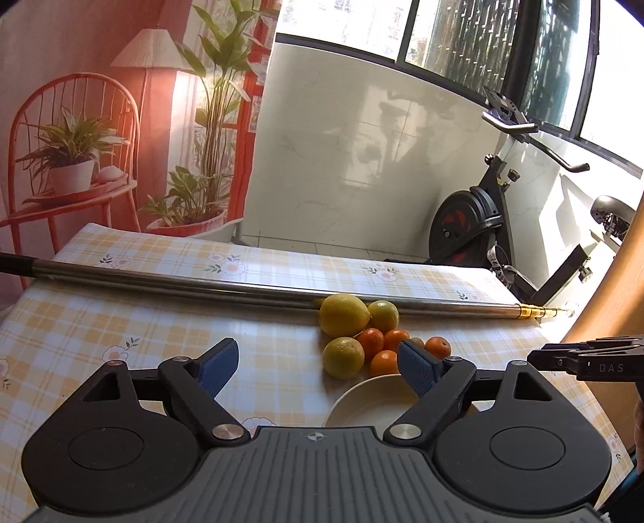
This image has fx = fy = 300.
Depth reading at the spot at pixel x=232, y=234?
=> The distance from the camera to the spot at pixel x=232, y=234 is 127.5 cm.
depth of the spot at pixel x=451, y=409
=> Measured from the camera, the spot at pixel x=451, y=409 is 7.0 cm away.
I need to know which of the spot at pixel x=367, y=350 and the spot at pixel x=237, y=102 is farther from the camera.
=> Given the spot at pixel x=367, y=350 and the spot at pixel x=237, y=102, the farther one from the lens is the spot at pixel x=237, y=102.
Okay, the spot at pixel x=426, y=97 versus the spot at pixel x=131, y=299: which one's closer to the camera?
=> Of the spot at pixel x=426, y=97 and the spot at pixel x=131, y=299, the one in front from the camera's view is the spot at pixel x=131, y=299.
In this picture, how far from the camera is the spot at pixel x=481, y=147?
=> The spot at pixel x=481, y=147 appears at a camera distance of 135.2 cm.
